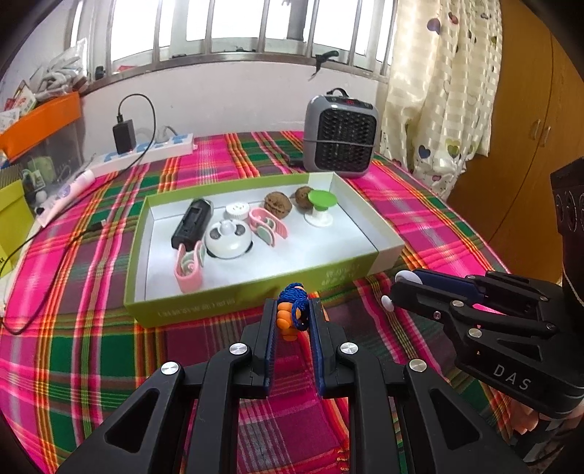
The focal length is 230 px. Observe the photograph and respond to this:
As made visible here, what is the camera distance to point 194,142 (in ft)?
1.45

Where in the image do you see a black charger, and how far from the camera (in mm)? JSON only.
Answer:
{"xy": [124, 136], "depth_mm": 317}

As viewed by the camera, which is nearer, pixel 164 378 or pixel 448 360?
pixel 164 378

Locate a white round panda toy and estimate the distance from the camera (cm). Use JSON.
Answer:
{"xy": [228, 239], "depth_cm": 20.0}

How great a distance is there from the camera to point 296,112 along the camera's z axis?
0.57 m

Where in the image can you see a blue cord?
[293,295]

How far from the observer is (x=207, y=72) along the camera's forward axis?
1.352 feet

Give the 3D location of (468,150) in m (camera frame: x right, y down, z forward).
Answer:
(0.743, -0.407, 0.657)

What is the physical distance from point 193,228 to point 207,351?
0.12 metres

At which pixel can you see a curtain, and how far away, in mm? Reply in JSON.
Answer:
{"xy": [438, 91], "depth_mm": 472}

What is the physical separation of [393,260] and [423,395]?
0.566ft

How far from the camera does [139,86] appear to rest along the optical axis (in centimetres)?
36.0

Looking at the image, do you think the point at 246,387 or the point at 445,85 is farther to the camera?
the point at 445,85

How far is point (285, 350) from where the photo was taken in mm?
151

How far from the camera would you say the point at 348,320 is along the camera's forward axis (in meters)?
0.17

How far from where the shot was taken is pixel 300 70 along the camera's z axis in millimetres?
481

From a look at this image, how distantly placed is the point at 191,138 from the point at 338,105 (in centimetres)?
29.6

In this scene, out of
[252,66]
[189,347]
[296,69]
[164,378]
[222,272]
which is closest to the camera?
[164,378]

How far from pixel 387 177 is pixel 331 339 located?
39.2 centimetres

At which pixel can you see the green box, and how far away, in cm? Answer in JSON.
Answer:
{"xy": [234, 303], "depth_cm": 15.6}

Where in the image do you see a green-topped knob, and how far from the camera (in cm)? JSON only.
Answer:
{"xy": [321, 206], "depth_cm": 23.7}

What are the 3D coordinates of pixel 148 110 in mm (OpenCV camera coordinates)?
(-374, -357, 415)

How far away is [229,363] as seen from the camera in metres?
0.07
